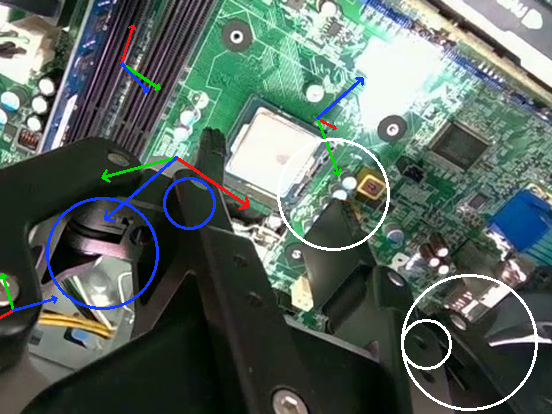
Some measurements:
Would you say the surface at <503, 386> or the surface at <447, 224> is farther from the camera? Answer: The surface at <447, 224>.
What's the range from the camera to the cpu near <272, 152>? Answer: 19.5 centimetres.
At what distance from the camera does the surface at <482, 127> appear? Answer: 20.0 centimetres.
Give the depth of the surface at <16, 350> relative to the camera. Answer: 6.0 centimetres.
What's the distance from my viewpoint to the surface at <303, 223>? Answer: 22.2 centimetres.
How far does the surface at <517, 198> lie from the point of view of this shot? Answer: 21.4 centimetres.
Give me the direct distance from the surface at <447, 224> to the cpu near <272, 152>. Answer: 9.3 centimetres.
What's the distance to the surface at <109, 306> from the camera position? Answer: 24.7 centimetres.
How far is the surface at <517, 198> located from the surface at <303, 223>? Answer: 9.7 centimetres.
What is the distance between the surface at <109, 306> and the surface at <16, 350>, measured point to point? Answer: 19.9 centimetres.
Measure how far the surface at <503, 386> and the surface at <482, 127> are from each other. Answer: 12.6 centimetres.
